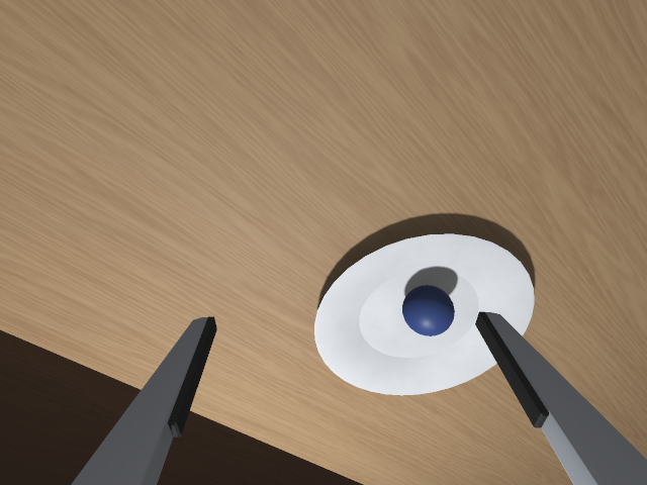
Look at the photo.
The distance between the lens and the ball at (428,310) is 0.268 m.
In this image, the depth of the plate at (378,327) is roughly 0.326 m.
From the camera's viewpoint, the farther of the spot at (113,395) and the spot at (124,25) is the spot at (113,395).
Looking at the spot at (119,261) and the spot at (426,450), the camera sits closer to the spot at (119,261).
